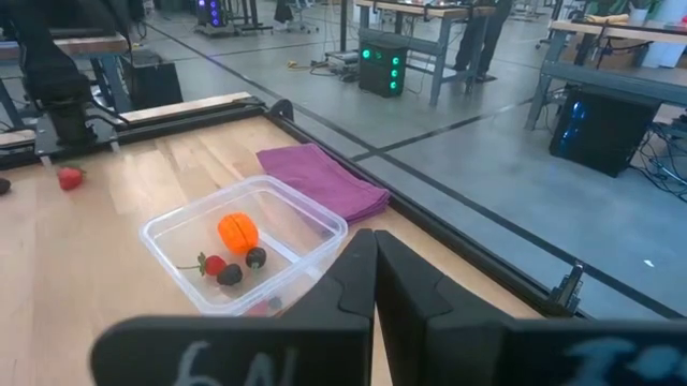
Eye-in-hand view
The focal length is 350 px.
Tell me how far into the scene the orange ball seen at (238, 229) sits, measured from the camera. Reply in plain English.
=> Roughly 0.41m from the viewpoint.
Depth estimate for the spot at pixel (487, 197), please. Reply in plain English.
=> The camera is 2.10m from the spot at pixel (487, 197).
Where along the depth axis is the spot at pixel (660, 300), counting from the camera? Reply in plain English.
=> I'd estimate 1.50m.
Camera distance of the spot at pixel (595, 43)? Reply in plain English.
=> Roughly 2.57m.
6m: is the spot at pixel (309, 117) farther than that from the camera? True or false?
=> False.
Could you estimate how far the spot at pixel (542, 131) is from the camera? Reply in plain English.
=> Somewhere near 2.96m.
